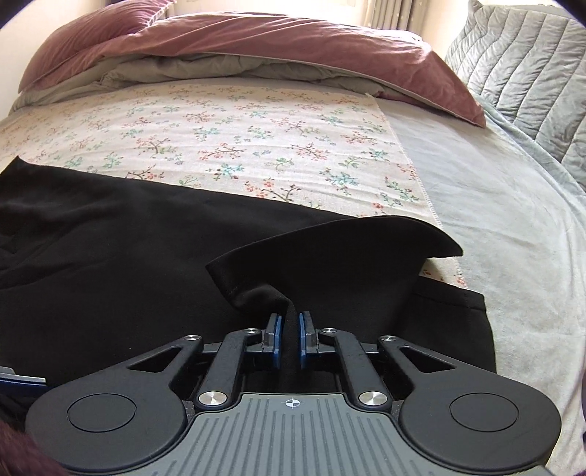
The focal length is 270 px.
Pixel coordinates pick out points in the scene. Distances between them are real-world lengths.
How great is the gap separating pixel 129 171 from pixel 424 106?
0.737m

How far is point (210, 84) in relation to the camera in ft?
1.834

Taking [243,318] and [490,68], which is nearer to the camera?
[243,318]

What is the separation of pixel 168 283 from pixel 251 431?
15.6 centimetres

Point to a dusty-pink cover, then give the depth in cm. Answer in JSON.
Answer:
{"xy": [293, 40], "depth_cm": 53.9}

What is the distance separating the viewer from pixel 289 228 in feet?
0.756

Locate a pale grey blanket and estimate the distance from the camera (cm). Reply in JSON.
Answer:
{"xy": [513, 226], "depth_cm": 30.1}

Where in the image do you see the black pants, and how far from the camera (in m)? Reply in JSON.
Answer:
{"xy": [146, 264], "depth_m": 0.188}

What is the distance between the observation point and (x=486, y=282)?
0.224 m

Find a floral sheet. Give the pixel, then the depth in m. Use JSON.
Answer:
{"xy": [256, 146], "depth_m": 0.340}

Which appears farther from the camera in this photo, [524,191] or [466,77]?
[466,77]

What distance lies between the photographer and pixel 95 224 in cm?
20.8

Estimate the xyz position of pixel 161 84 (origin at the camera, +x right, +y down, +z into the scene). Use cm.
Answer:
(-36.0, -45.4, 56.7)

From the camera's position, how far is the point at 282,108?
458 millimetres

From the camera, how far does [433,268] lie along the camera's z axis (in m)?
0.207

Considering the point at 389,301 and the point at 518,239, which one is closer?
the point at 389,301

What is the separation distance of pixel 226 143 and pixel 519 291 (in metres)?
0.405

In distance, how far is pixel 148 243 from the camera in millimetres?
201

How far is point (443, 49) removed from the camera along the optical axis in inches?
53.59

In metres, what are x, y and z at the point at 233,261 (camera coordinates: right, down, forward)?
(-0.034, 0.005, 0.148)

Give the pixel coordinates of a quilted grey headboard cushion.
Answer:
(531, 62)

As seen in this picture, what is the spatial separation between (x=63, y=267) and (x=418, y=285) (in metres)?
0.296
